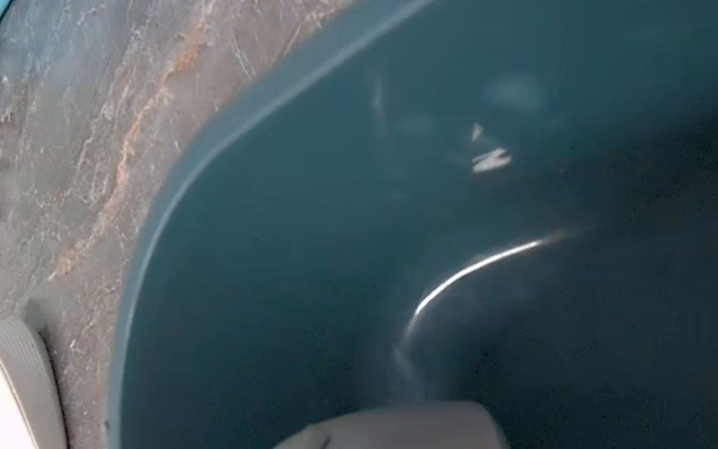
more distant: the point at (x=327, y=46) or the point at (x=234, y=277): point at (x=234, y=277)
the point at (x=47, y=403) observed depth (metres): 0.295
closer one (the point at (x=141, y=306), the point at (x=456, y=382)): point at (x=141, y=306)
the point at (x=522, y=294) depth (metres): 0.117
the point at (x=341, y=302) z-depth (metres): 0.124
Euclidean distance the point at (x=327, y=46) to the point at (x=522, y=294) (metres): 0.064
